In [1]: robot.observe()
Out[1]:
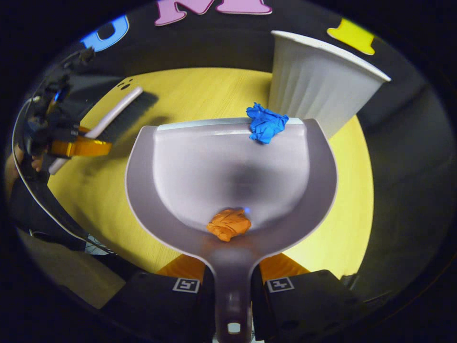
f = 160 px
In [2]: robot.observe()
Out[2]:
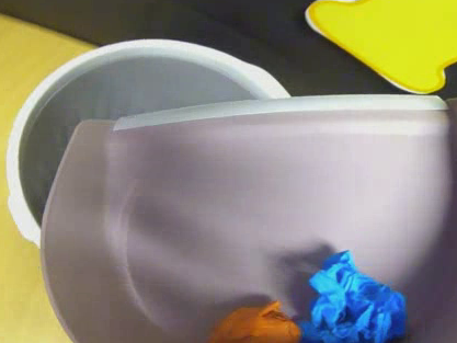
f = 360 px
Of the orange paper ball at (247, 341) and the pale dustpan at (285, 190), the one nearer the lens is the orange paper ball.
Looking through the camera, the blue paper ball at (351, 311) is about 12.9 cm away.
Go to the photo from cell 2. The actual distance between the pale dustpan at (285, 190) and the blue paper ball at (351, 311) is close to 6.9 cm.
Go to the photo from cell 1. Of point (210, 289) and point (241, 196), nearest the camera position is point (210, 289).
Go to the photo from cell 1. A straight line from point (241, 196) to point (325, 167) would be 9.3 cm long.
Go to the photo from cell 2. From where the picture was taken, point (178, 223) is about 16.6 cm away.
